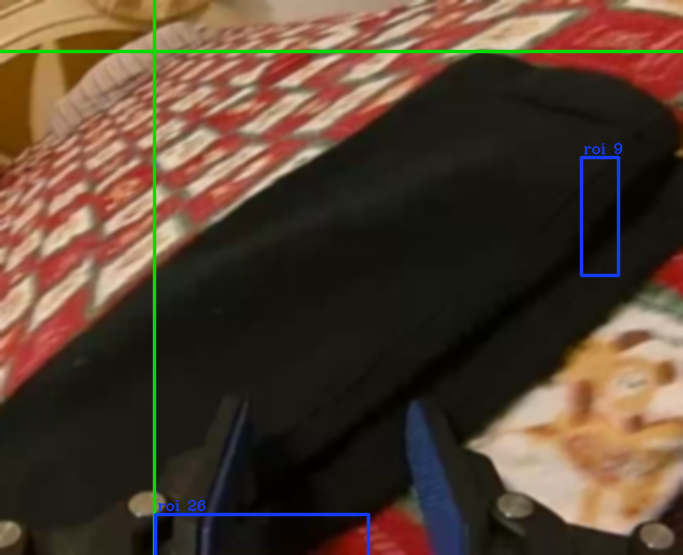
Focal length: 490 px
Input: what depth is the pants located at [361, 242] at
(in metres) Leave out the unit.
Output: 0.162
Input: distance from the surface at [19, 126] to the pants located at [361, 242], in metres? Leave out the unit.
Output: 1.859
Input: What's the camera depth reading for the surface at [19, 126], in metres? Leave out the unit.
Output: 1.481
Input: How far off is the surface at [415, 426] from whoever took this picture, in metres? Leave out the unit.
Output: 0.111
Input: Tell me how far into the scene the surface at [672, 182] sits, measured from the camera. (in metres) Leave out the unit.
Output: 0.141
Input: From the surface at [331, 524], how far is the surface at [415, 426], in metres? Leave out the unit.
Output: 0.039
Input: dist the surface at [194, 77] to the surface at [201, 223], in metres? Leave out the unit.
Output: 0.844
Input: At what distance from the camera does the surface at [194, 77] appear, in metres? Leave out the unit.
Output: 1.002
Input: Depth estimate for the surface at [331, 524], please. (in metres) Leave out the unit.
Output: 0.122
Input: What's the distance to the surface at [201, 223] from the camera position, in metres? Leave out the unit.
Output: 0.305
